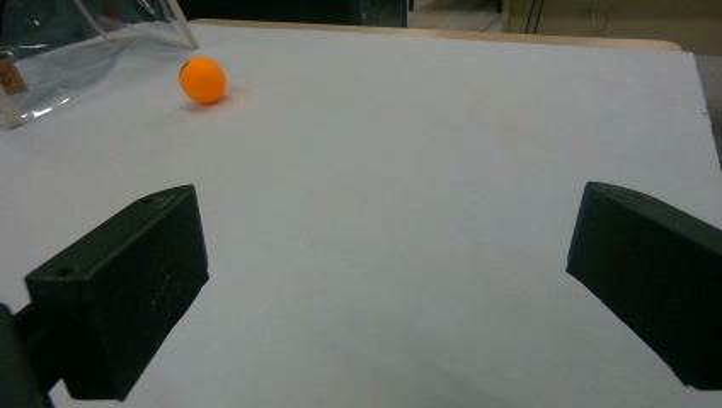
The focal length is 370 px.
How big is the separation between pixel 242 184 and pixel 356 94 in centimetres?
14.4

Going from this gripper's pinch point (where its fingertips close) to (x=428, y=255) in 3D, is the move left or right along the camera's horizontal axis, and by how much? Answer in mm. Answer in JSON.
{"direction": "right", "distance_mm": 24}

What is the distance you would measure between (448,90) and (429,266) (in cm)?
19.6

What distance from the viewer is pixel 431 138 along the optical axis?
260 mm

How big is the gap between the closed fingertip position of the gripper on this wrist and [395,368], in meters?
0.060

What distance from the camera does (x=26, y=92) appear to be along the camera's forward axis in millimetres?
354

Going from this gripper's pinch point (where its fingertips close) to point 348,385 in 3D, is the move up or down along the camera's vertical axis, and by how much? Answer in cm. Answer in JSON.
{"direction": "down", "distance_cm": 5.9}

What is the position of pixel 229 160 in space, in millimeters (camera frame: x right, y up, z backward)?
(-94, 31, -266)

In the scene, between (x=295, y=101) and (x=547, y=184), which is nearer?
(x=547, y=184)

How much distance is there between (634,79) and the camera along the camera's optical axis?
0.295m

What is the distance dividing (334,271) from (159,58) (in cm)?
44.8

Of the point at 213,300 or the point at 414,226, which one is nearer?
the point at 213,300

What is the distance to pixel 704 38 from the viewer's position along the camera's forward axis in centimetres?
117.1

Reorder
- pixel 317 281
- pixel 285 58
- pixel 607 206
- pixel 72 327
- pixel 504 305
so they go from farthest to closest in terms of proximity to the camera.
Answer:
pixel 285 58 → pixel 317 281 → pixel 504 305 → pixel 607 206 → pixel 72 327

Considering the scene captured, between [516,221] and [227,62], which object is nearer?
[516,221]

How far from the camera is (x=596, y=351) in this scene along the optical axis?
0.435 feet

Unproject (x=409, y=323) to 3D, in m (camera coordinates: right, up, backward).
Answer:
(0.020, -0.049, -0.150)

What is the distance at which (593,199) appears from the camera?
8.0cm

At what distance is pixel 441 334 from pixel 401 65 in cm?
29.9

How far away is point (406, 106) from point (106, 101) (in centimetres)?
31.3

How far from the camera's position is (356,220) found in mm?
202

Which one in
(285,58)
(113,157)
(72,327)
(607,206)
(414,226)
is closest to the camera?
(72,327)

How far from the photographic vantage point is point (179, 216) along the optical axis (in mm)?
78

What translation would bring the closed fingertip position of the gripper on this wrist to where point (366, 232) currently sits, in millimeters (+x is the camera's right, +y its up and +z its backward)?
(-5, -8, -82)

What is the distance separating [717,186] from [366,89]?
25.0cm

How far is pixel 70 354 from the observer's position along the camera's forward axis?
0.057 metres

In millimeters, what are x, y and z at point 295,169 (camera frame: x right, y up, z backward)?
(-43, 23, -248)
